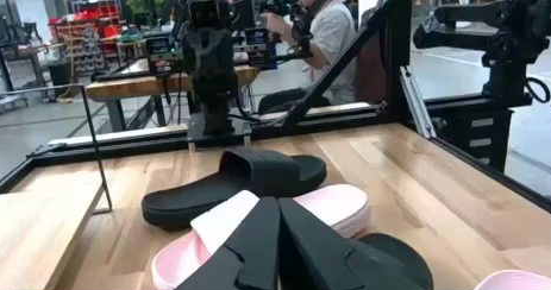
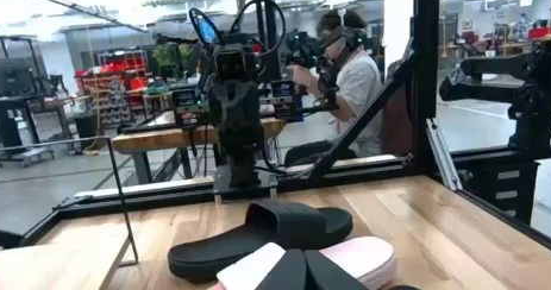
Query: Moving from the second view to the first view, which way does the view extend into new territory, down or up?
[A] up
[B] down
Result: B
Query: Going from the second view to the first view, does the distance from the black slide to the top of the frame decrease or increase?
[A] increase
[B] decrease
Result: B
